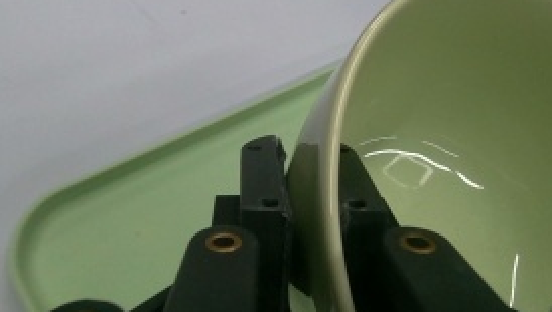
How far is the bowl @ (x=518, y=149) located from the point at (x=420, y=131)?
3.0 centimetres
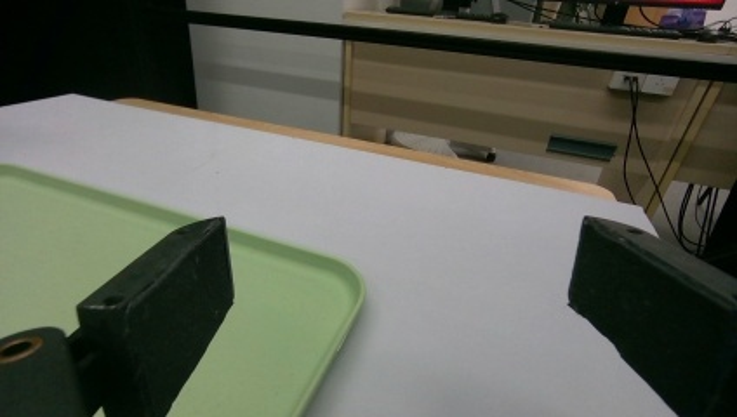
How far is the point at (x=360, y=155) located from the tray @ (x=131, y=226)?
24.5 centimetres
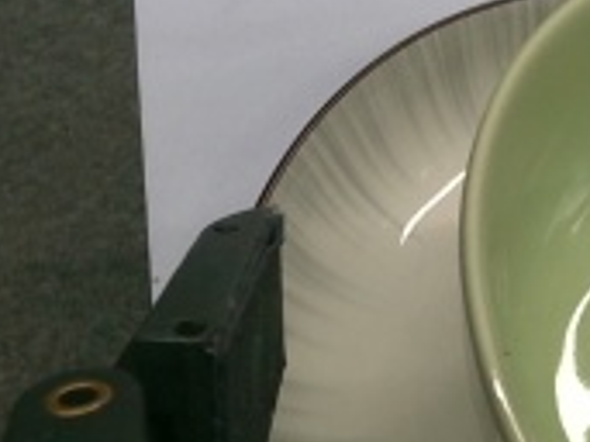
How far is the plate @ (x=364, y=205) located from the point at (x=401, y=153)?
1.5 centimetres
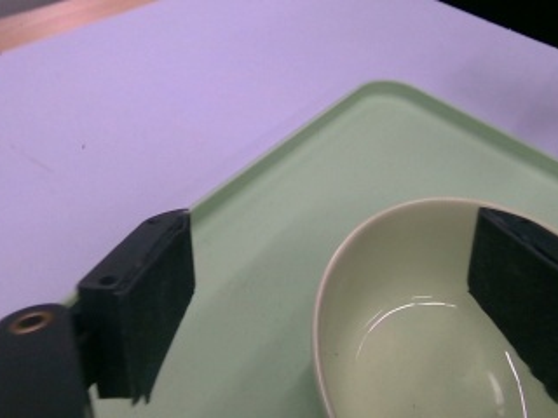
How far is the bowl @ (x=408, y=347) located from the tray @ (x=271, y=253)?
8.1 centimetres
